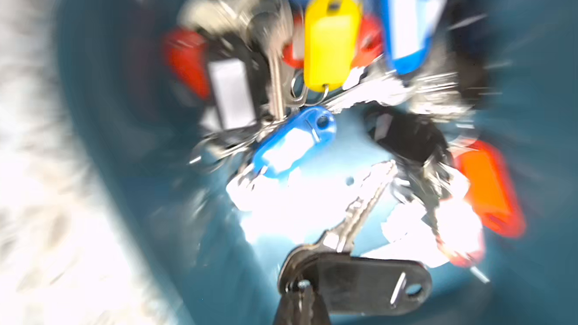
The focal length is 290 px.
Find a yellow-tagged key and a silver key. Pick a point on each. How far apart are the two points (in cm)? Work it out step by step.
Yellow-tagged key: pixel (332, 15), depth: about 12.0 cm
Silver key: pixel (219, 15), depth: about 13.8 cm
Offset in the image plane: about 5.2 cm
Depth offset = 13.8 - 12.0 = 1.8 cm
Distance = sqrt(offset in the image plane^2 + depth offset^2) = sqrt(5.2^2 + 1.8^2) = 5.5 cm
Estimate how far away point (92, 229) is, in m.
0.172
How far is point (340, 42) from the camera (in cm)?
12.7
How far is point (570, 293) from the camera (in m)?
0.127
